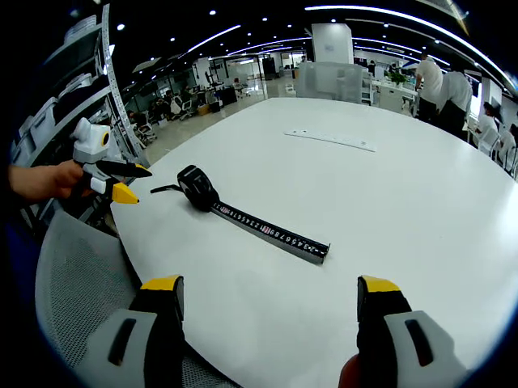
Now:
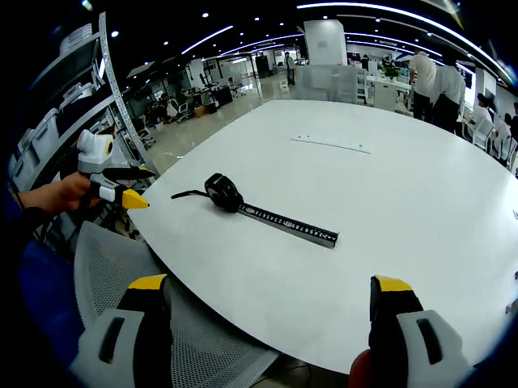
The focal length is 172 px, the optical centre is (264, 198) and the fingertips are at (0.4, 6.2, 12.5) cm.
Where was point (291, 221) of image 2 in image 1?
[270, 227]
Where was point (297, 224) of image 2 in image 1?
[277, 230]
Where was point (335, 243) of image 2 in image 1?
[324, 259]
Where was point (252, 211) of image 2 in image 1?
[226, 211]
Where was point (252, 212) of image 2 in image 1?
[226, 212]
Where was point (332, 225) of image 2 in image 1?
[323, 234]
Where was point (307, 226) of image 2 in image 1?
[290, 234]
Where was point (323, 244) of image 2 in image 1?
[309, 260]
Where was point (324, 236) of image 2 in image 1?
[311, 248]
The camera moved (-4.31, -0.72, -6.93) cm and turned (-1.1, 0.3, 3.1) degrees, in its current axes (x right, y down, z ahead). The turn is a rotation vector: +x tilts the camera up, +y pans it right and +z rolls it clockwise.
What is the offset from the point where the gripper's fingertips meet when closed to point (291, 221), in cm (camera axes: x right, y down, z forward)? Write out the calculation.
Same point in image 1: (270, 227)
Lens distortion: small
With the camera's turn undone = (270, 227) rotated by (1.1, -0.3, -3.1) degrees = (271, 223)
Parallax in x = 271 - 291 = -20 px
Pixels from centre = 271 - 264 = 7 px
Depth = (focal length * move right - pixels from centre * move ahead) / parallax = (172 * (-4.31) - 7 * (-6.93)) / (-20) = (-741.32 - (-48.51)) / (-20) = -692.81 / (-20) = 34.6 cm
Right of the camera = (x - centre x) * depth / focal length = (291 - 264) * 34.6 / 172 = 5.4 cm
Down from the camera = (y - centre y) * depth / focal length = (221 - 198) * 34.6 / 172 = 4.6 cm
From the fingertips = (right, down, depth) - fingertips = (5.4, 4.6, 34.6) - (0.4, 6.2, 12.5) = (5.0, -1.6, 22.1) cm
Between the fingers? no
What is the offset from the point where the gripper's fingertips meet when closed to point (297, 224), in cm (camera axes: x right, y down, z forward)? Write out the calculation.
Same point in image 1: (277, 230)
Lens distortion: small
With the camera's turn undone = (277, 230) rotated by (1.1, -0.3, -3.1) degrees = (278, 226)
Parallax in x = 278 - 297 = -19 px
Pixels from centre = 278 - 264 = 14 px
Depth = (focal length * move right - pixels from centre * move ahead) / parallax = (172 * (-4.31) - 14 * (-6.93)) / (-19) = (-741.32 - (-97.02)) / (-19) = -644.3 / (-19) = 33.9 cm
Right of the camera = (x - centre x) * depth / focal length = (297 - 264) * 33.9 / 172 = 6.5 cm
Down from the camera = (y - centre y) * depth / focal length = (224 - 198) * 33.9 / 172 = 5.1 cm
From the fingertips = (right, down, depth) - fingertips = (6.5, 5.1, 33.9) - (0.4, 6.2, 12.5) = (6.1, -1.1, 21.4) cm
Between the fingers? no
